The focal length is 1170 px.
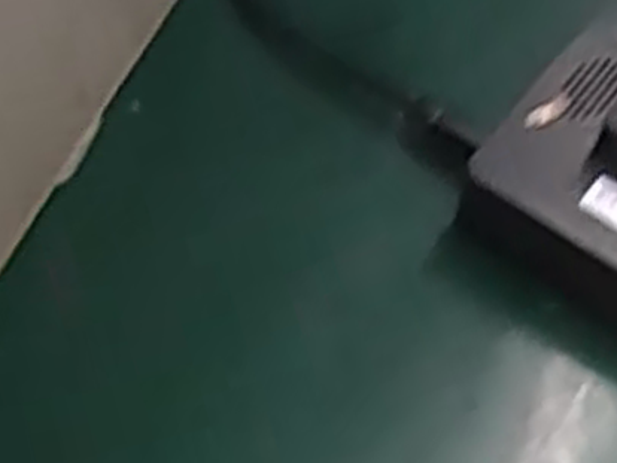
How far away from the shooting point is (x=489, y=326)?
0.34m

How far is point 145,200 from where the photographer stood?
35.2cm

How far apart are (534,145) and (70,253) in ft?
0.45

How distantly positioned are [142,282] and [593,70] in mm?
142

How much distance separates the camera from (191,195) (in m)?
0.36

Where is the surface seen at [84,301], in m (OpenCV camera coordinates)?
(-0.065, 0.020, 0.337)

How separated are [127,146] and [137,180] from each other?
14 millimetres

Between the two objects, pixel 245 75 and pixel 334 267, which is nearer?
pixel 334 267

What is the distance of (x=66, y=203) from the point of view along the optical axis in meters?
0.35

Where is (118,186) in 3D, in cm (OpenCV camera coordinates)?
(-5.8, -1.4, 35.5)

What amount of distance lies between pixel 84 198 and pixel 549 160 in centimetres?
13.7

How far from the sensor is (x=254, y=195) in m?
0.36

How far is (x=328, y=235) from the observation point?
1.185 ft

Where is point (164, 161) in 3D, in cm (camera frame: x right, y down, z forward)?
(-4.5, -2.2, 36.3)

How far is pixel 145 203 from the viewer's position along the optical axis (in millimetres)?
352

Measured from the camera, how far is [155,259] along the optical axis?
0.34 metres

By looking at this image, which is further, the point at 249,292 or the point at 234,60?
the point at 234,60

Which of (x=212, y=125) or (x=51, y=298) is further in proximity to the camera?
(x=212, y=125)

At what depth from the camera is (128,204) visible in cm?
35.1

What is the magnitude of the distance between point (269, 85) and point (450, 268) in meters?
0.10

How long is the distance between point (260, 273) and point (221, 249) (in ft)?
0.04
